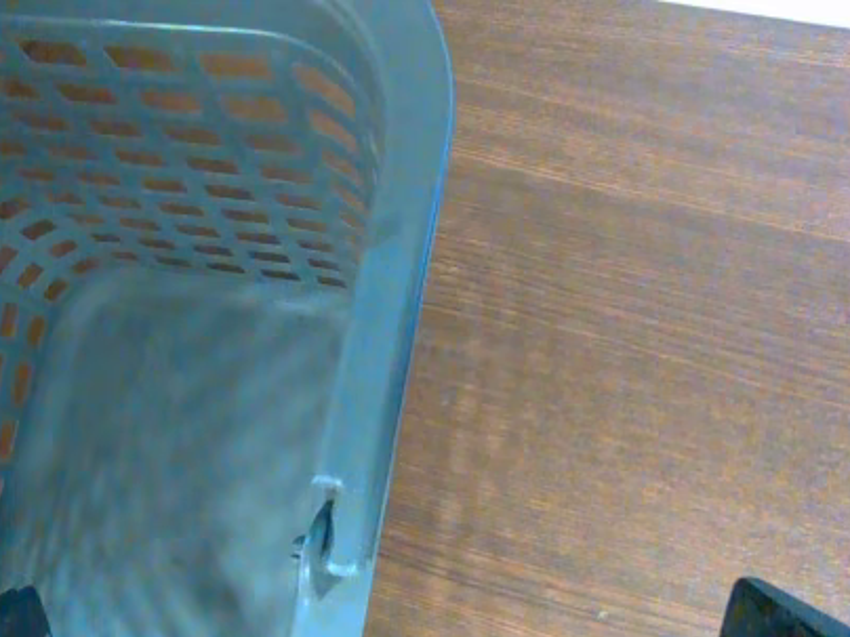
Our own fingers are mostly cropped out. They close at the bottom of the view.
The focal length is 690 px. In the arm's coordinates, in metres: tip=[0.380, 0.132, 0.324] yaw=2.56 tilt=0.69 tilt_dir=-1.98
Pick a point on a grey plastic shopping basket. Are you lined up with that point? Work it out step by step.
Grey plastic shopping basket: at (17, 167)
Spot straight below the gripper: (468, 555)
Offset right in the picture ≈ -0.208 m
Offset up in the picture ≈ 0.184 m
Picture right, in the arm's axes = (cos(yaw), sin(yaw)) = (cos(2.56), sin(2.56)) = (-0.836, 0.549)
Picture up, in the arm's axes = (-sin(yaw), cos(yaw)) = (-0.549, -0.836)
Move = offset right × picture right + offset up × picture up = -0.208 × (-0.836, 0.549) + 0.184 × (-0.549, -0.836) = (0.073, -0.268) m
Goal = tip + move = (0.380, 0.132) + (0.073, -0.268) = (0.453, -0.136) m
Length of the move = √(0.073² + (-0.268)²) = 0.278 m
Lined up (within 0.02 m)? 0.278 ≥ 0.02, so no
